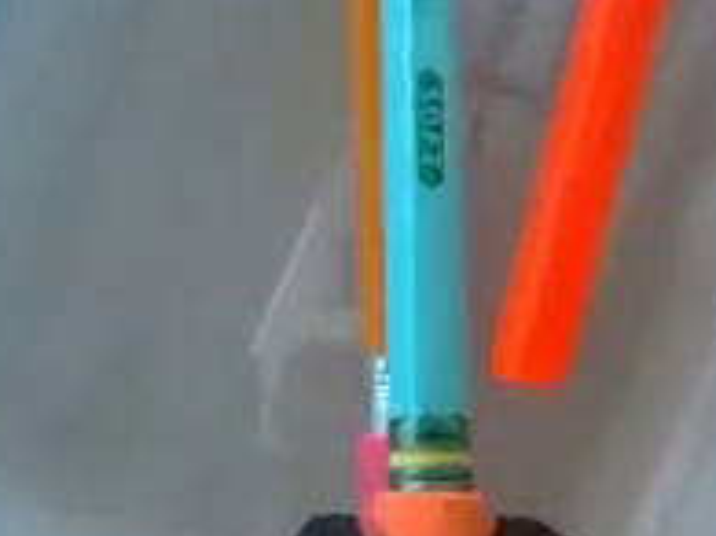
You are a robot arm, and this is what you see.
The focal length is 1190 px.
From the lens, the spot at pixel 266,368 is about 16 cm away.
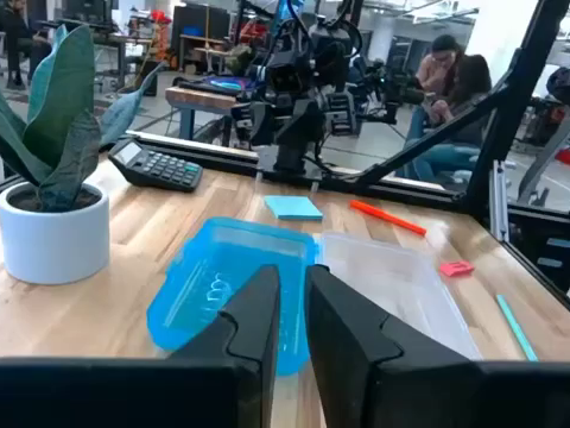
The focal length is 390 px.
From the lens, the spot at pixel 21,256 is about 35 cm away.
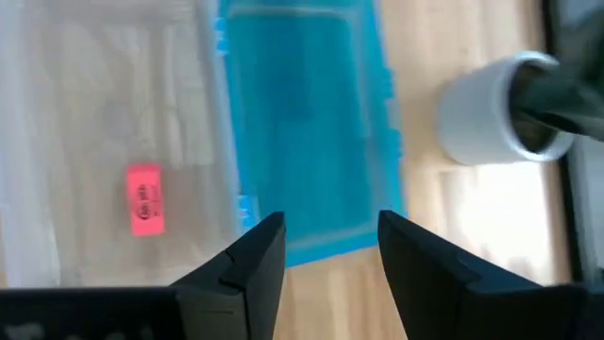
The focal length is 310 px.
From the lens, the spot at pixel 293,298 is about 26 cm away.
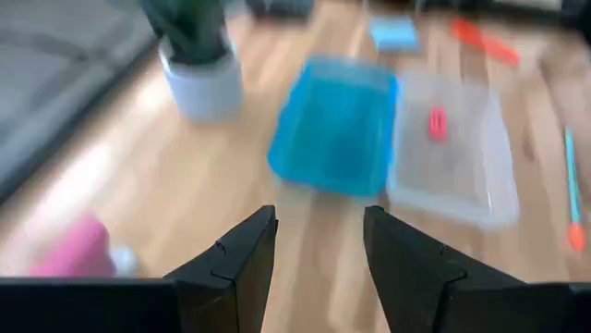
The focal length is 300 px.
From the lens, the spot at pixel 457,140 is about 41 cm away.
